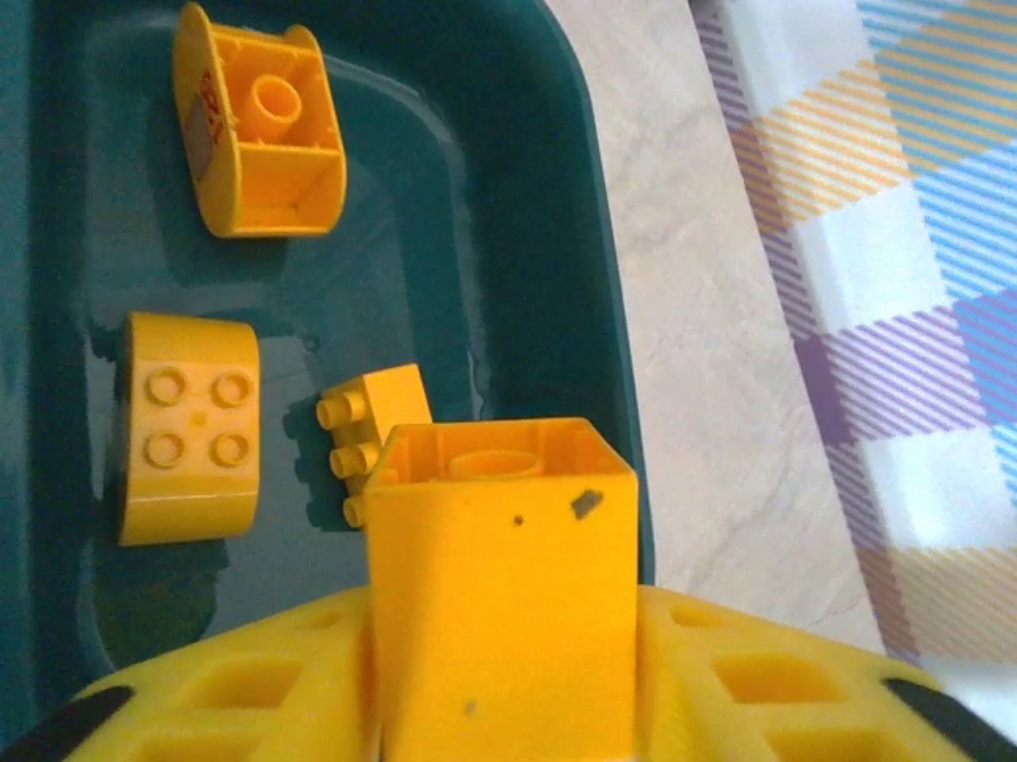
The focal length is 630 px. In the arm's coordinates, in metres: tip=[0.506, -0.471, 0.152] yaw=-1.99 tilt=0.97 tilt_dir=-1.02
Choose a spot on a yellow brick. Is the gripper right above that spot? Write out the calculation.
Yellow brick: at (499, 570)
Spot straight below the gripper: (246, 598)
Gap right in the picture ≈ -0.016 m (as if seen from straight overhead; perspective puts the point's pixel right of the landing spot)
Gap up in the picture ≈ 0.007 m
Picture right, in the arm's axes = (cos(yaw), sin(yaw)) = (cos(-1.99), sin(-1.99)) = (-0.407, -0.913)
Picture up, in the arm's axes = (-sin(yaw), cos(yaw)) = (0.913, -0.407)
Move = gap right · picture right + gap up · picture up = -0.016 · (-0.407, -0.913) + 0.007 · (0.913, -0.407) = (0.013, 0.012) m
Target = tip + move = (0.506, -0.471) + (0.013, 0.012) = (0.519, -0.459) m
Length of the move = √(0.013² + 0.012²) = 0.018 m
Lined up (within 0.02 m)? 0.018 < 0.02, so yes
